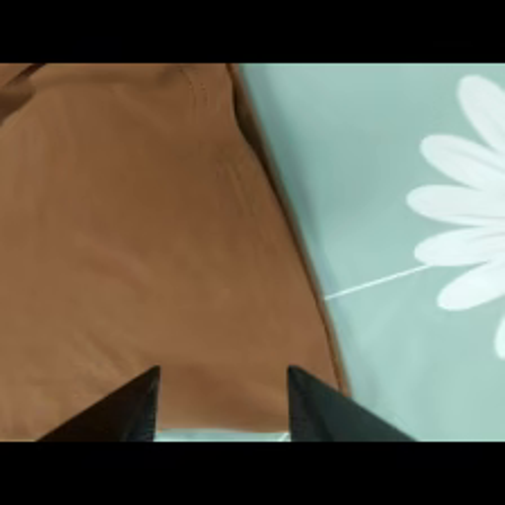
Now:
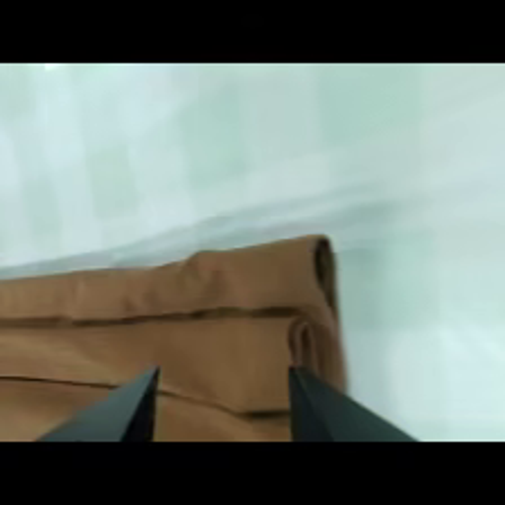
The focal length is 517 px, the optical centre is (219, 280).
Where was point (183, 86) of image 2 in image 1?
out of view
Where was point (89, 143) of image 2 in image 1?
out of view
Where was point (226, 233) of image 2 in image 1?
out of view
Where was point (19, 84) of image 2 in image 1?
out of view
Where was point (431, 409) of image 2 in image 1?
out of view
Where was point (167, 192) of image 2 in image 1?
out of view
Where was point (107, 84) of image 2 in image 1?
out of view
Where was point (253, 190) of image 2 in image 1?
out of view
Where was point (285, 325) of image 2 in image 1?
out of view
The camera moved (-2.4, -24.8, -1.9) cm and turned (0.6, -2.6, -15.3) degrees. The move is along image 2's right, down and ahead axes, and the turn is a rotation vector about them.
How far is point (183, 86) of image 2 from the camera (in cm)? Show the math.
Match in image 1: out of view, so can't triangulate
Depth by eye ≈ 25.7 cm
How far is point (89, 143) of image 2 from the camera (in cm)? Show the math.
Match in image 1: out of view, so can't triangulate
Depth by eye ≈ 31.1 cm
